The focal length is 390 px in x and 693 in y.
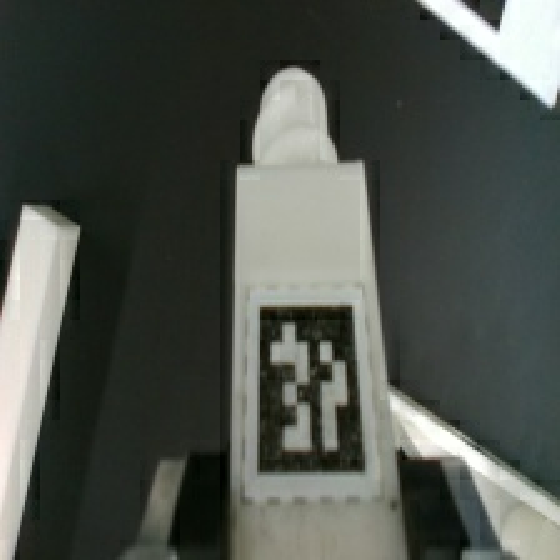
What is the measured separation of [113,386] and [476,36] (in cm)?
27.9

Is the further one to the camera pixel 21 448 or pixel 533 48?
pixel 533 48

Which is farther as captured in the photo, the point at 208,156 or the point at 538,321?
the point at 538,321

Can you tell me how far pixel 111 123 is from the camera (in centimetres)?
25.3

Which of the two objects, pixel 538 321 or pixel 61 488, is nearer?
pixel 61 488

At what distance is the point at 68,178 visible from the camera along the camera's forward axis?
0.251 m

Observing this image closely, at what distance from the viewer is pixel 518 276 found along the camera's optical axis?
0.927ft

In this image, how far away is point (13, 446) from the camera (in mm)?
228

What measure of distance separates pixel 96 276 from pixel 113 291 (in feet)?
0.039

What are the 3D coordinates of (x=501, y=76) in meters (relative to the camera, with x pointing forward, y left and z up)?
(0.278, -0.152, 0.079)

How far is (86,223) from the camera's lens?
0.253m

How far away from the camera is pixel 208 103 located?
10.16 inches

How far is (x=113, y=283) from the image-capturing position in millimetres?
256

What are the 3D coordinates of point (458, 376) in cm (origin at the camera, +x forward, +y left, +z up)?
(28.0, -12.4, -4.0)

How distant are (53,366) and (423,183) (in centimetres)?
25.4

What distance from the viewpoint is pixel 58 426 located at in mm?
256

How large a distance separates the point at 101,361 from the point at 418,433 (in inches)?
8.32

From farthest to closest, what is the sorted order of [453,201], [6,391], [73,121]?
[453,201], [73,121], [6,391]

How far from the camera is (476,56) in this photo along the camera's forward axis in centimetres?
27.5

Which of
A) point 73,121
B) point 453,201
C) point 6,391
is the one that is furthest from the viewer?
point 453,201

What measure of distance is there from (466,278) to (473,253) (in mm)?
11

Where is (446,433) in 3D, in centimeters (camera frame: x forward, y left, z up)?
(26.0, -10.6, -5.8)

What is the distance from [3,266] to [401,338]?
0.261 metres
